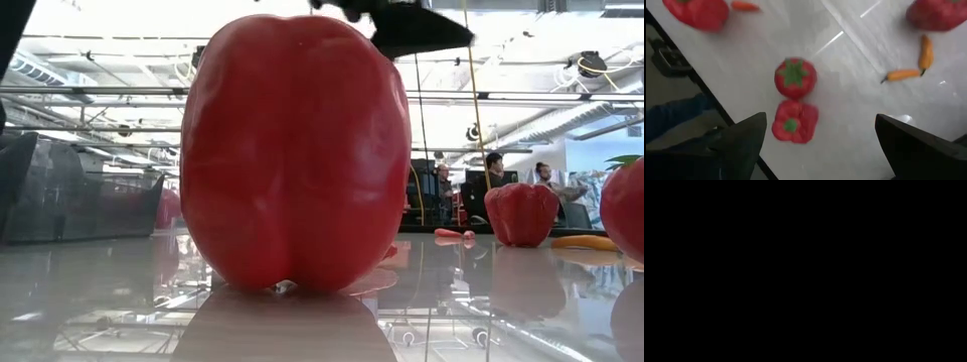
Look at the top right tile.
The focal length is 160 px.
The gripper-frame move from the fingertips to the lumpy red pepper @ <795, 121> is 1.1 inches to the left, 2.7 inches down and 4.3 inches forward.
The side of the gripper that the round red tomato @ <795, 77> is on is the left.
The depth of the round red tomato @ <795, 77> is 9.3 inches.
